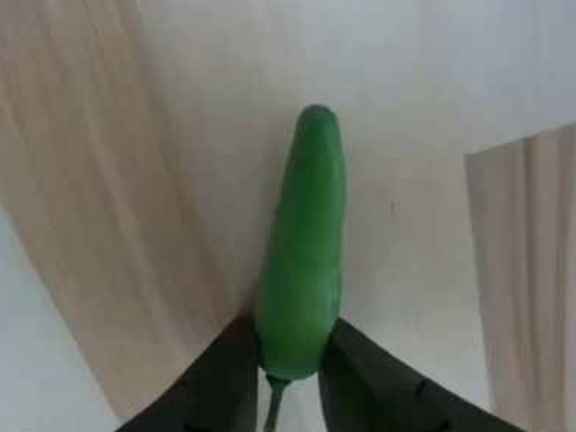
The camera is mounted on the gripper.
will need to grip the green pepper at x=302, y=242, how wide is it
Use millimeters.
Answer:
16
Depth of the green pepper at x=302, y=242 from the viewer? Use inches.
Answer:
3.5
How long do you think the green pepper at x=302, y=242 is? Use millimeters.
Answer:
53
